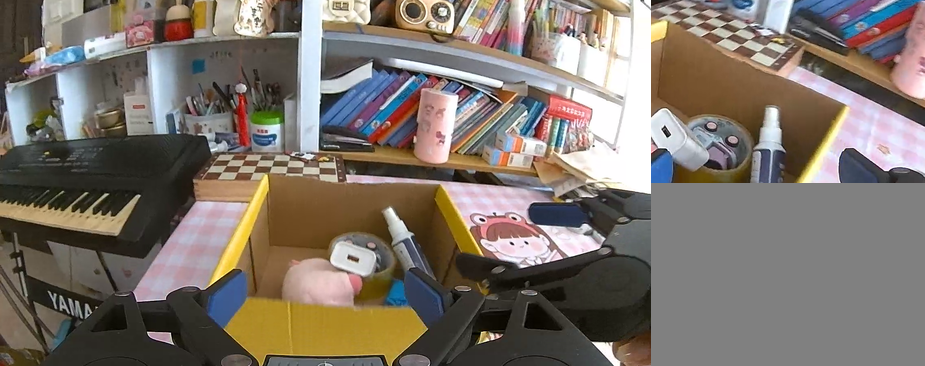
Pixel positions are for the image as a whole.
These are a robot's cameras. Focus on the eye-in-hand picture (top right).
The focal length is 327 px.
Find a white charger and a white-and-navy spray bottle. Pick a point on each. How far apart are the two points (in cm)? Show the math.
White charger: pixel (675, 137), depth ≈ 26.0 cm
White-and-navy spray bottle: pixel (766, 170), depth ≈ 29.7 cm
Offset across the image ≈ 8.5 cm
Depth offset = 29.7 − 26.0 = 3.7 cm
Distance = √(offset across the image² + depth offset²) = √(8.5² + 3.7²) = 9.3 cm
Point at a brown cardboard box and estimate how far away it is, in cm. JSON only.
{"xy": [718, 86], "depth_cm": 37.1}
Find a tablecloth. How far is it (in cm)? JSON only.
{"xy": [892, 148], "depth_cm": 46.2}
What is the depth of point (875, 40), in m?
0.61
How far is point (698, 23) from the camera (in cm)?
56.9
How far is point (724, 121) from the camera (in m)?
0.36
